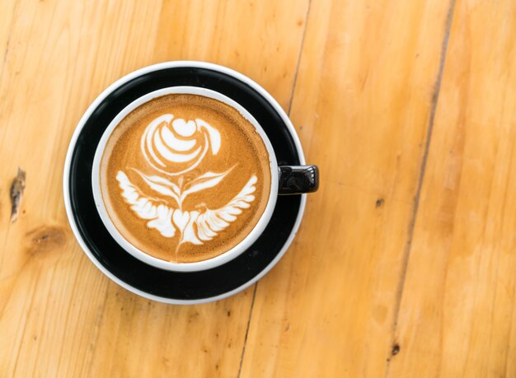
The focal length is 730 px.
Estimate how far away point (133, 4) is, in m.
0.477
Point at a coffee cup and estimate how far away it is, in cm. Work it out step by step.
Pixel: (187, 177)
Edge pixels: (93, 172), (316, 189)
Size in pixels = sqrt((316 - 93)**2 + (189 - 172)**2) = 224 px
Real size ~ 13.1 cm
Depth = focal length * real size / size in pixels = 730 * 13.1 / 224 = 42.7 cm
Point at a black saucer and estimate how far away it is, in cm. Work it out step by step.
Pixel: (145, 272)
Edge pixels: (157, 66), (196, 301)
Size in pixels = sqrt((196 - 157)**2 + (301 - 66)**2) = 238 px
Real size ~ 14.7 cm
Depth = focal length * real size / size in pixels = 730 * 14.7 / 238 = 45.1 cm
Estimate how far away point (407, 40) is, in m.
0.491
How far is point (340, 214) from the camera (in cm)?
48.7
